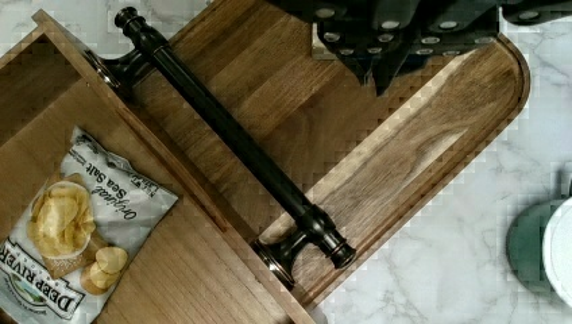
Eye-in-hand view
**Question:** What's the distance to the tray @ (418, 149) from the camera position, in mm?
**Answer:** 426 mm

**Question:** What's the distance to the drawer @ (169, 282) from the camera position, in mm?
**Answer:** 397 mm

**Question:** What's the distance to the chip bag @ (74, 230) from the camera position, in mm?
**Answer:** 362 mm

